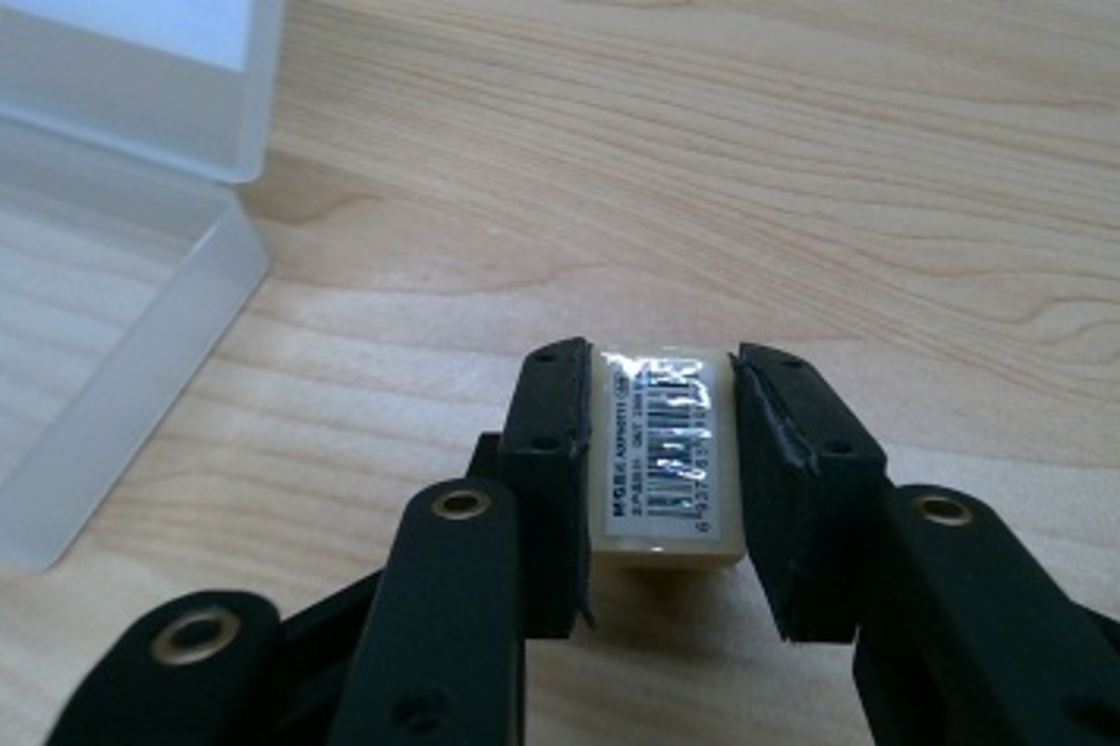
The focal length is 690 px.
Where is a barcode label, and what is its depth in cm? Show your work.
Pixel: (659, 432)
Opposite edges: (608, 448), (712, 448)
Apparent size = 712 − 608 = 104 px
True size ≈ 1.4 cm
Depth = focal length × true size / apparent size = 690 × 1.4 / 104 = 9.3 cm
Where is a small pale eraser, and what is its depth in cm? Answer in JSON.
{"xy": [665, 476], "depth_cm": 8.7}
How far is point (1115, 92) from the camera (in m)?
0.180
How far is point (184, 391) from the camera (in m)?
0.128
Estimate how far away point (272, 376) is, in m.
0.131
